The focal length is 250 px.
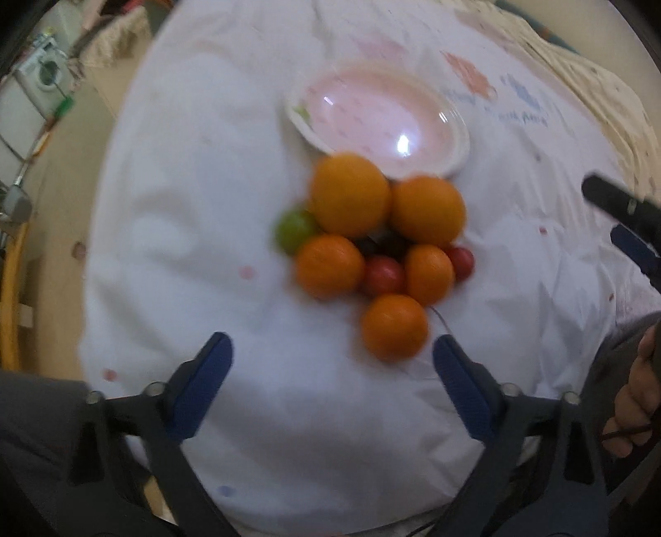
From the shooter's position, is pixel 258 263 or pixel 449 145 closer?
pixel 258 263

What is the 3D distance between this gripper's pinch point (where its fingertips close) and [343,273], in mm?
40

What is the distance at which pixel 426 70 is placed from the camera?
0.959ft

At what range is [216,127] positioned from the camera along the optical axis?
194 mm

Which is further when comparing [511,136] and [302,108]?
[511,136]

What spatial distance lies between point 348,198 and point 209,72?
10.29 inches

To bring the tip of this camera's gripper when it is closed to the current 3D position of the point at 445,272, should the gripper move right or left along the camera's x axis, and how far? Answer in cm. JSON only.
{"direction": "right", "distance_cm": 7.8}

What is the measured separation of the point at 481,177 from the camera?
227 mm

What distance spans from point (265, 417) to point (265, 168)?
0.18m

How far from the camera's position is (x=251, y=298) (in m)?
0.16

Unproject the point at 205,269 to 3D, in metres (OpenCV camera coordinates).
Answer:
(-0.083, 0.003, 0.153)

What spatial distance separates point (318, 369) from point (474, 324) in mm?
122

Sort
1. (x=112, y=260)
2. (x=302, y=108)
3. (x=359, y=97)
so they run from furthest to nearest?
(x=359, y=97)
(x=302, y=108)
(x=112, y=260)

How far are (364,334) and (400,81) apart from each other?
30.8 cm

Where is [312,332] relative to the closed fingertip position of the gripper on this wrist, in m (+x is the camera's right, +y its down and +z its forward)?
(-0.012, 0.009, 0.033)

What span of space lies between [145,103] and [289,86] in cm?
19.0

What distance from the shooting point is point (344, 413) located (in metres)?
0.14

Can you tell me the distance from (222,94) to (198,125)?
6.1cm

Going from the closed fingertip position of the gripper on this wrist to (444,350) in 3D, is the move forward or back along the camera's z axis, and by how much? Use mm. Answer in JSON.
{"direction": "back", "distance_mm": 36}

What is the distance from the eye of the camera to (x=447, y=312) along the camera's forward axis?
7.01 inches

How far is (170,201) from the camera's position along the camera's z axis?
0.16m

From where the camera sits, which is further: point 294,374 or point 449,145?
point 449,145

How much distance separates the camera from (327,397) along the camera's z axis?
0.14 metres

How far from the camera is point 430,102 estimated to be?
0.26 meters

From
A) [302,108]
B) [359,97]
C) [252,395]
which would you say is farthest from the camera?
[359,97]

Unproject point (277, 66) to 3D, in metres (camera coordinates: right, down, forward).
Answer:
(-0.069, -0.253, 0.246)

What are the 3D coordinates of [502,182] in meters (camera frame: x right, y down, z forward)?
(0.194, -0.094, 0.231)
